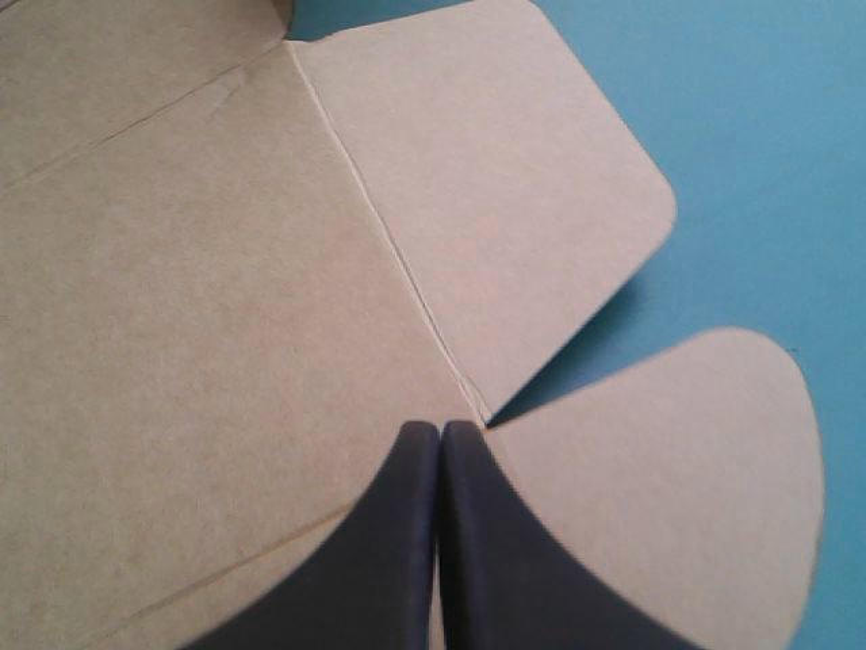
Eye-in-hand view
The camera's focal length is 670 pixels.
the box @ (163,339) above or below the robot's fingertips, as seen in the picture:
above
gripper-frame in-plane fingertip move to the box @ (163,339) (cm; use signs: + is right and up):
-10, -3
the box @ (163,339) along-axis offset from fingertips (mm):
122
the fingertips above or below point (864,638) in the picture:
above
